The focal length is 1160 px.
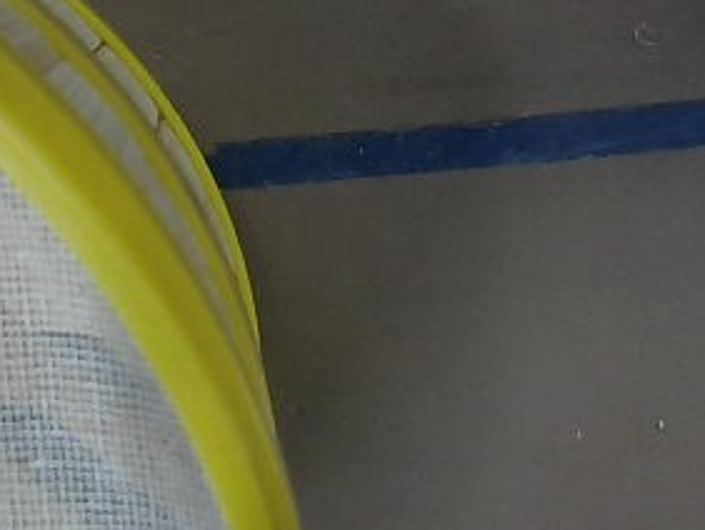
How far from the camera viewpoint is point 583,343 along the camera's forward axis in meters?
0.264

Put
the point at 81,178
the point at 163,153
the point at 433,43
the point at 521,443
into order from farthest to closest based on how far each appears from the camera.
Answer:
the point at 521,443, the point at 433,43, the point at 163,153, the point at 81,178

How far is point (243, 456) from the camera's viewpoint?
121 mm

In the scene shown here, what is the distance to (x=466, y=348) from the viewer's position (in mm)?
260

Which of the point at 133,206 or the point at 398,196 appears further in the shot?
the point at 398,196

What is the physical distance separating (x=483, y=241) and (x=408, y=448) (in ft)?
0.163

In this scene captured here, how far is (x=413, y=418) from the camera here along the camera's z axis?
26.3 cm

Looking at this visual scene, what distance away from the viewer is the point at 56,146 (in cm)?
11.1

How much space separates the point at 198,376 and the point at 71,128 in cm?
2.8

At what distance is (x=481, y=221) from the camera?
25.4 centimetres

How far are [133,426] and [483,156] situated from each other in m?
0.120

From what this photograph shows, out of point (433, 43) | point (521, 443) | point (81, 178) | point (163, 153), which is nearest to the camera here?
point (81, 178)

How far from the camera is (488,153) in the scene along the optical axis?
0.821 ft

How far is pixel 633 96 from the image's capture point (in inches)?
9.89

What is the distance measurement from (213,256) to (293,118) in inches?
4.03

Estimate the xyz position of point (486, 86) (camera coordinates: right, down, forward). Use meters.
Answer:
(0.027, -0.037, 0.246)

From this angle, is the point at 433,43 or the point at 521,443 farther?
the point at 521,443

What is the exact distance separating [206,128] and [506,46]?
2.52 inches

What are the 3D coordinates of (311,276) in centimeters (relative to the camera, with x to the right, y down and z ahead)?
(-0.9, 0.2, 25.2)

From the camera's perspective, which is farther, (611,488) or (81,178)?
(611,488)

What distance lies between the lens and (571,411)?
0.878ft

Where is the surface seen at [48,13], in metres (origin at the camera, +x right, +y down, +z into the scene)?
(-0.039, -0.032, 0.146)

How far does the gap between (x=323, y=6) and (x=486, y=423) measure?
0.324ft
